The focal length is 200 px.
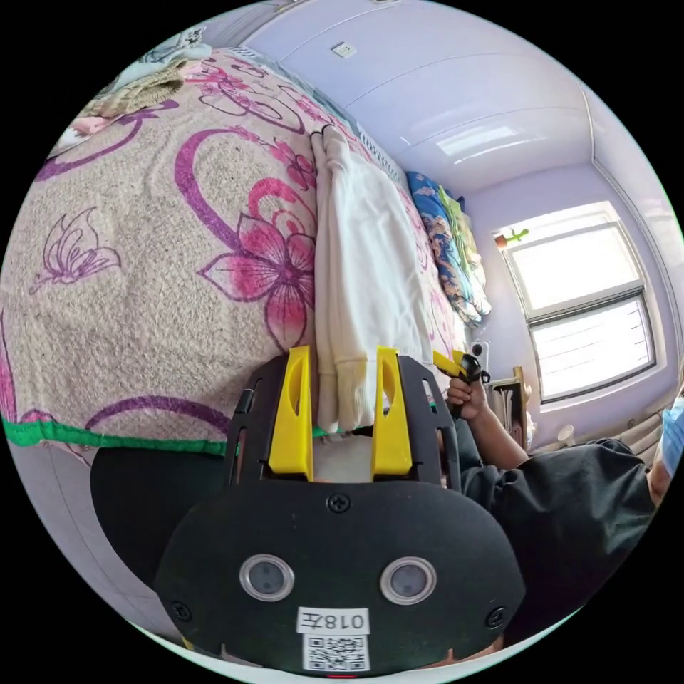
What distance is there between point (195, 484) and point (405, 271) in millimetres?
418

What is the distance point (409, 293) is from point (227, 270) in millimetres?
317

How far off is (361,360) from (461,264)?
111.4 cm

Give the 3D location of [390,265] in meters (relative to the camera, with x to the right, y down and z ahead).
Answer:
(0.079, -0.143, 0.324)

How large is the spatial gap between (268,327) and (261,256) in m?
0.062

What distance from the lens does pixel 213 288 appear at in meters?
0.114

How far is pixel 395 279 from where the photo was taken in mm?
328

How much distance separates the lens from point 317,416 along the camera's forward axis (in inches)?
6.82

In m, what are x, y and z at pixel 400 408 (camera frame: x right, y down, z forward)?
(0.024, 0.026, 0.082)

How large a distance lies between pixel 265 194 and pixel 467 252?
1265 millimetres

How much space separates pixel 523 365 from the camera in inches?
42.97

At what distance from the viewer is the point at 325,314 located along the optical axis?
0.175 metres

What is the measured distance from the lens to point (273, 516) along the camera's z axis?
0.042 m

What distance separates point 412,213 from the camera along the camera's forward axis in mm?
870

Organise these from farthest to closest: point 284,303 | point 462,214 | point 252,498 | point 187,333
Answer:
point 462,214 > point 284,303 > point 187,333 > point 252,498

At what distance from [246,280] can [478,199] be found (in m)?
2.189

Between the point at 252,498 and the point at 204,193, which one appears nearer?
the point at 252,498

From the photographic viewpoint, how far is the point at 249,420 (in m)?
0.076

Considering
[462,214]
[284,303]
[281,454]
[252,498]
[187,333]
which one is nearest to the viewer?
[252,498]

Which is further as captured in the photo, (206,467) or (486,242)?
(486,242)

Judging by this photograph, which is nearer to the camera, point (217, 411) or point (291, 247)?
point (217, 411)

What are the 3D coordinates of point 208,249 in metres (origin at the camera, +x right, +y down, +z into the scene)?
(-0.097, -0.070, 0.113)

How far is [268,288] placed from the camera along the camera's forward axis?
149mm
